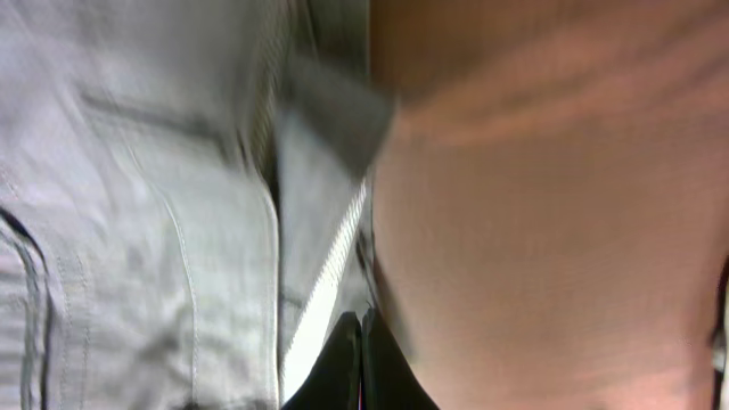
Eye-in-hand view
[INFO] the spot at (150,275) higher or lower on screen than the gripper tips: higher
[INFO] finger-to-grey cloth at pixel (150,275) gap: 12cm
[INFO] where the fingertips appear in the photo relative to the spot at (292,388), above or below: above
